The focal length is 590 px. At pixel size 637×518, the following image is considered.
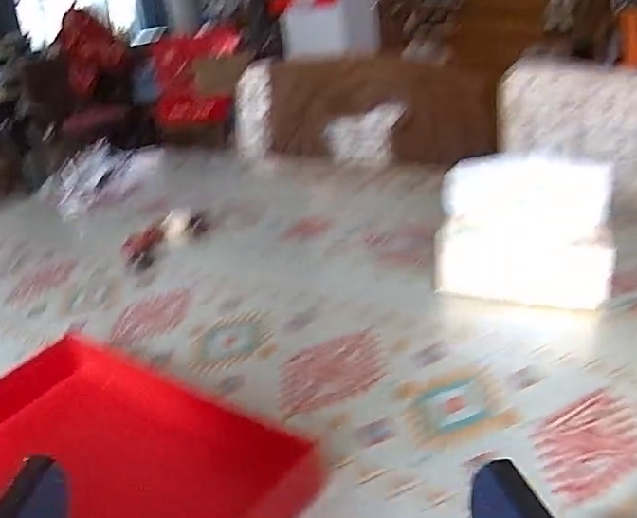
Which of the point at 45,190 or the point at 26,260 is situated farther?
the point at 45,190

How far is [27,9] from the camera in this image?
5.217 metres

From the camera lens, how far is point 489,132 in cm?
95.1

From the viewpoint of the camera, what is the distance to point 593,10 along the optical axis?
9.735 ft

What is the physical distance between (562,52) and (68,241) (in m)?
3.234

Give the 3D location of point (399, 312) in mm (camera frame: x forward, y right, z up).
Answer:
(466, 66, -43)

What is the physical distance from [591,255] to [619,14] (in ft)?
7.998

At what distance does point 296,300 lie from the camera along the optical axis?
499mm

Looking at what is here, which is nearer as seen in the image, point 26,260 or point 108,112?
point 26,260

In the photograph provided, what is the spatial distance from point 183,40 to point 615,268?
2747 millimetres

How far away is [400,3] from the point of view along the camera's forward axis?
11.413 ft

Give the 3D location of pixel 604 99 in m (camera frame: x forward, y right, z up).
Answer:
(0.836, 0.463, 0.262)

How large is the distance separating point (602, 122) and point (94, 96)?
3.396 metres

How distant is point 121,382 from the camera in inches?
15.54

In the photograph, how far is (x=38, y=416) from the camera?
376 mm

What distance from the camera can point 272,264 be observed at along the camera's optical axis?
1.868ft

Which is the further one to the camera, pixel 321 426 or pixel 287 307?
pixel 287 307

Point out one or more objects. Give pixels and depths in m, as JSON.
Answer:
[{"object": "tray", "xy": [183, 409], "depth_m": 0.356}]
